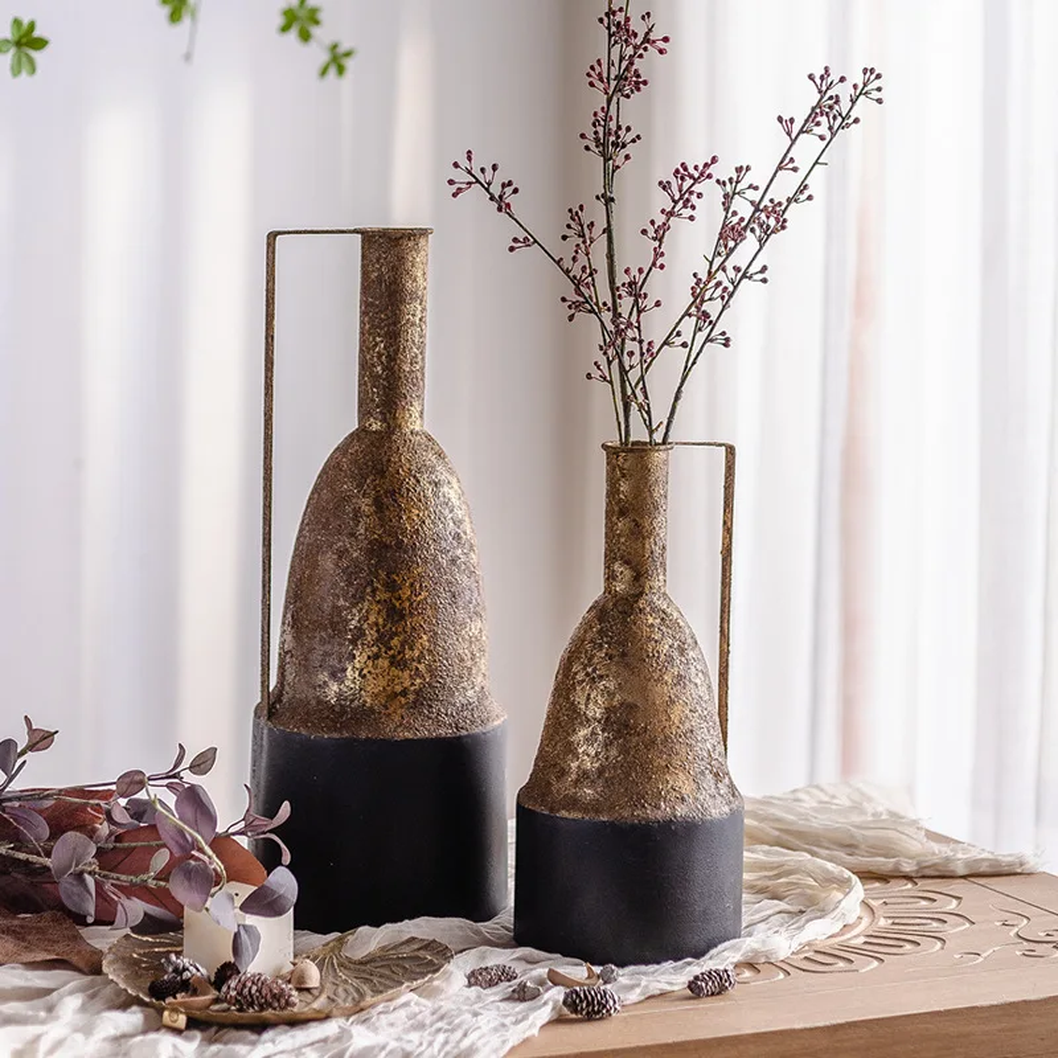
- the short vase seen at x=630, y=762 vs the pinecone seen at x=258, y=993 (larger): the short vase
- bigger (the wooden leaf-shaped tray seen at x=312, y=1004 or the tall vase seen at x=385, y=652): the tall vase
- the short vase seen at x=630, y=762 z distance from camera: 4 feet
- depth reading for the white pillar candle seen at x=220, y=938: 4 feet
